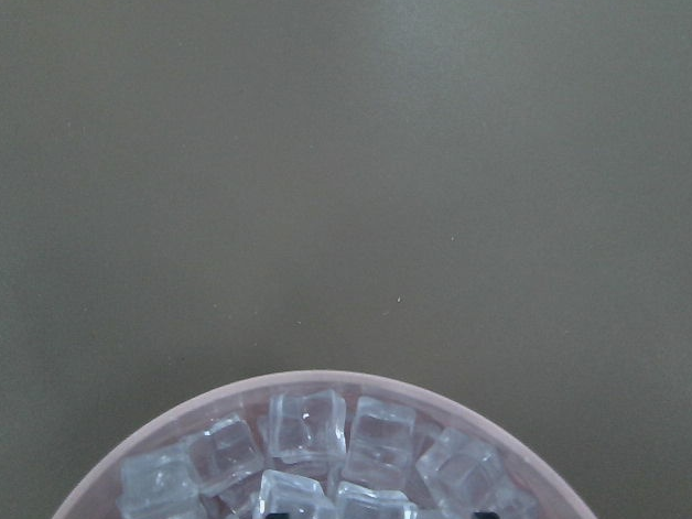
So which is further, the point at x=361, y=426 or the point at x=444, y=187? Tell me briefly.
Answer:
The point at x=444, y=187 lies farther out.
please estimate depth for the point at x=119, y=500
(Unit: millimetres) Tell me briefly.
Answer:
I'd say 164 millimeters.
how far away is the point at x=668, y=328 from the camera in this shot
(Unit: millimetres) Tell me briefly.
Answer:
Maybe 246 millimeters.
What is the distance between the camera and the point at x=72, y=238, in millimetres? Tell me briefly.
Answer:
284 millimeters, roughly.
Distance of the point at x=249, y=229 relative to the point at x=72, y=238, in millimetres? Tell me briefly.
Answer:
About 100 millimeters.
